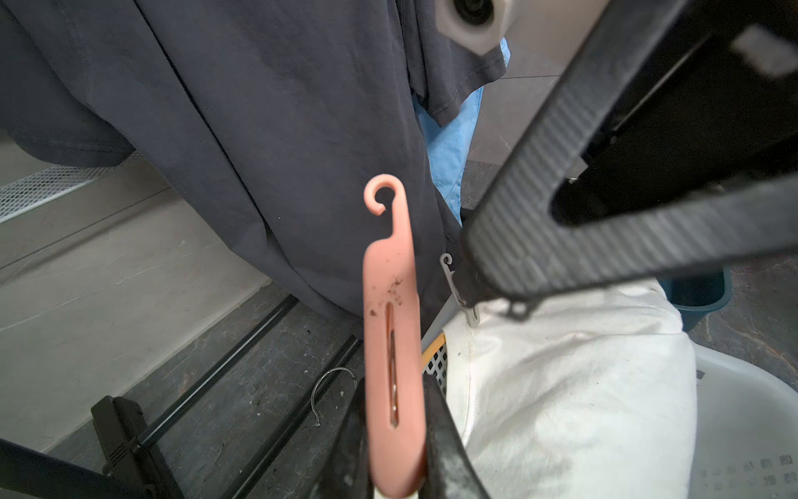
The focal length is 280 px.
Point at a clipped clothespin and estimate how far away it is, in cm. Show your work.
Location: (392, 317)
Endpoints: (364, 337), (420, 334)
Size in pixels = √((420 − 364)² + (337 − 334)²) = 56 px
True size ≈ 1.5 cm
Depth = focal length × true size / size in pixels = 280 × 1.5 / 56 = 7.5 cm
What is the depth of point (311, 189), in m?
0.331
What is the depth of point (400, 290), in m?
0.076
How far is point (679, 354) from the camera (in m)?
0.211
